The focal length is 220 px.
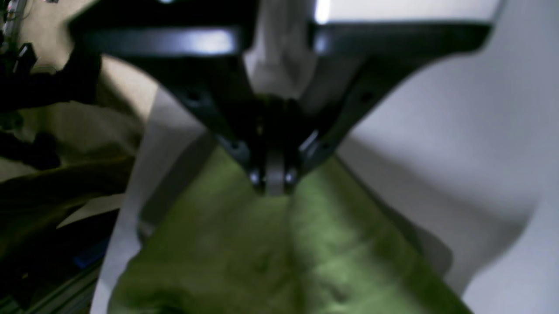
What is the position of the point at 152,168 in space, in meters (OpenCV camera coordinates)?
(-0.078, 0.008, 0.141)

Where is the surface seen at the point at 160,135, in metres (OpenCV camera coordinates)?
(-0.069, -0.012, 0.133)

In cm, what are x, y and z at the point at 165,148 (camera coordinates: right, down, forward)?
(-6.7, -0.4, 13.4)

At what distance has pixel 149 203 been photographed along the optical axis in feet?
0.487

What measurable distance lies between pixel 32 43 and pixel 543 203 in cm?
178.2

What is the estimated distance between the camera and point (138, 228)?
156mm

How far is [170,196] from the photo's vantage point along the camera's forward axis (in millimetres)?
142

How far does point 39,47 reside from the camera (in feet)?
3.656

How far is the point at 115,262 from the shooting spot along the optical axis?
0.554 ft

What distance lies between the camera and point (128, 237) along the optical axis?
160mm

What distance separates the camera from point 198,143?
0.414ft

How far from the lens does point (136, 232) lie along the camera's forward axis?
15.7cm

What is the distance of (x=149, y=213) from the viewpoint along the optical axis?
0.493 ft
